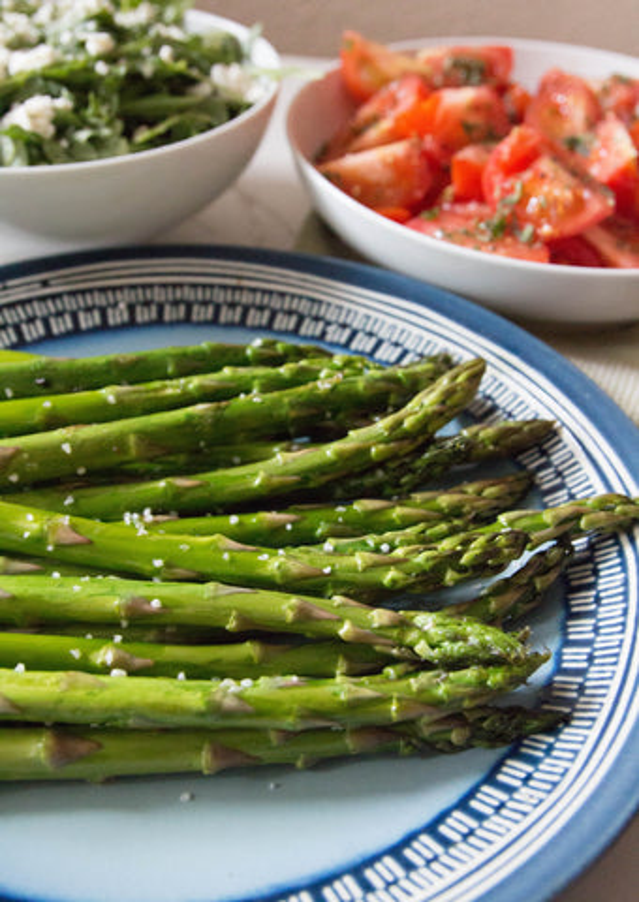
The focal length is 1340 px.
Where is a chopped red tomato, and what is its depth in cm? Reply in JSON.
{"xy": [478, 232], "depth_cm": 47.6}
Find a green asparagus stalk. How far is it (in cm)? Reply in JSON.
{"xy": [352, 515], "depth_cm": 37.8}
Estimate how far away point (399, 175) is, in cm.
49.8
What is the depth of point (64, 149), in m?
0.461
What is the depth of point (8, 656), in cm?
33.5
